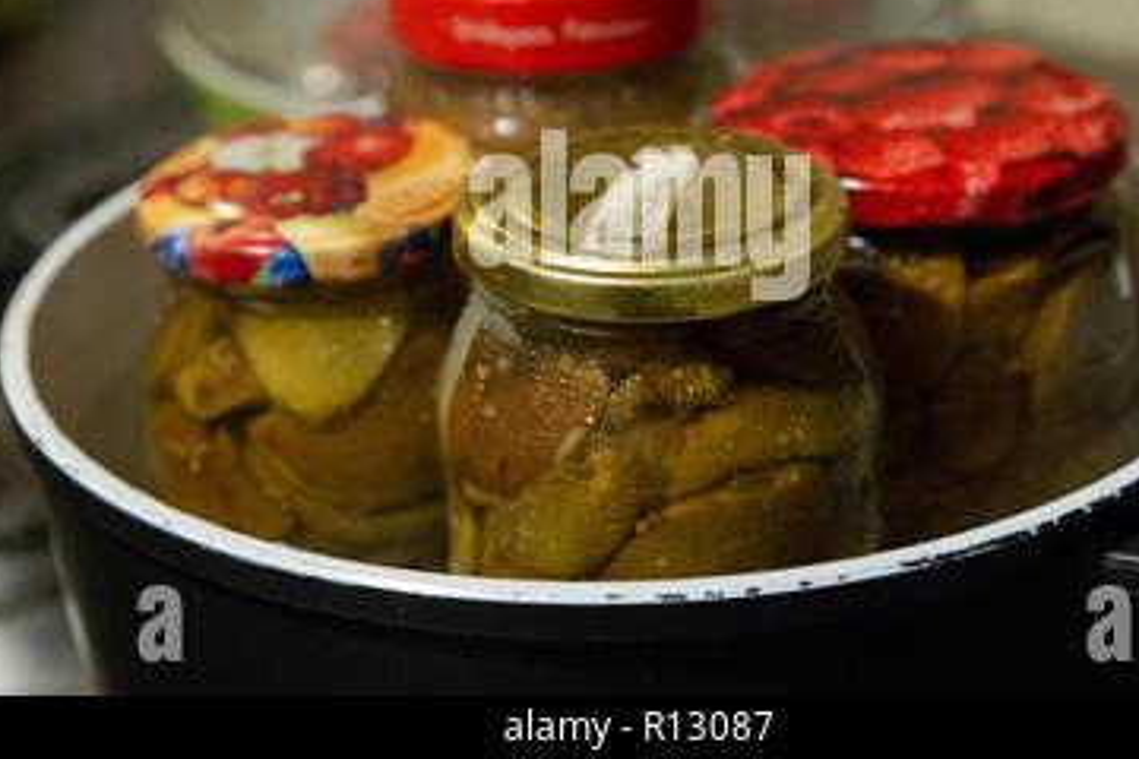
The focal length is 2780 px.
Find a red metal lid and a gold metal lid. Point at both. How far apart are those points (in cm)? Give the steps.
Red metal lid: pixel (941, 131), depth ≈ 54.7 cm
Gold metal lid: pixel (650, 226), depth ≈ 49.1 cm
Gap in the image plane ≈ 6.1 cm
Depth gap = 54.7 − 49.1 = 5.6 cm
Distance = √(gap in the image plane² + depth gap²) = √(6.1² + 5.6²) = 8.3 cm
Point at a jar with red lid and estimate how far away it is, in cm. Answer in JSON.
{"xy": [972, 260], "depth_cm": 54.0}
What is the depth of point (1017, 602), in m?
0.495
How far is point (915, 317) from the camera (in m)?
0.537
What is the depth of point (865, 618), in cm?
48.2
